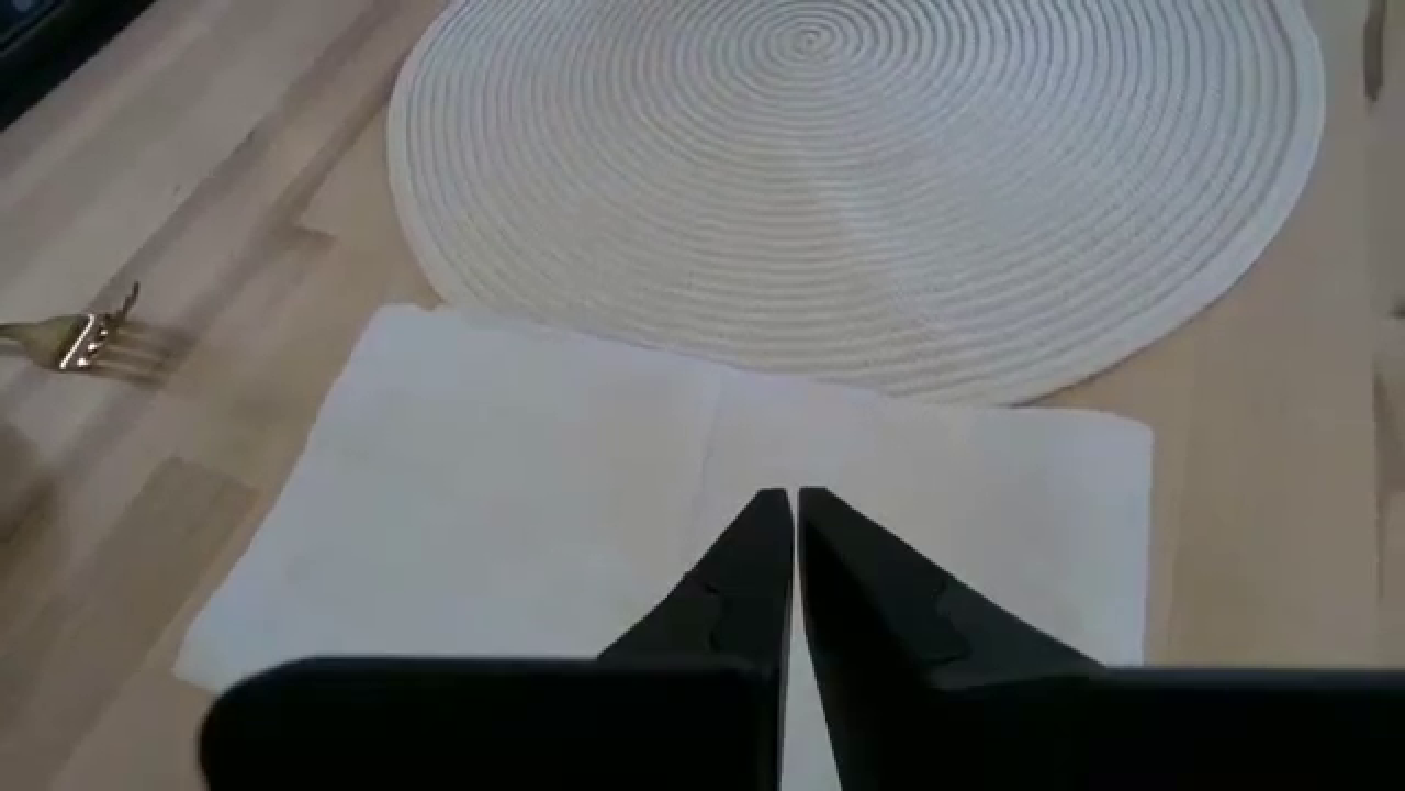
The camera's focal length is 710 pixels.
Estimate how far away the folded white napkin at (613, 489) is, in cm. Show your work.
Real span ≈ 26.8 cm
Edges: (276, 500), (1152, 473)
Apparent span = sqrt((1152 - 276)^2 + (500 - 473)^2) = 876 px
Depth = focal length * real span / apparent span = 710 * 26.8 / 876 = 21.7 cm
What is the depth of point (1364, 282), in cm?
22.2
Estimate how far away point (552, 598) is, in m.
0.20
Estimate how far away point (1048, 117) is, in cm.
27.0
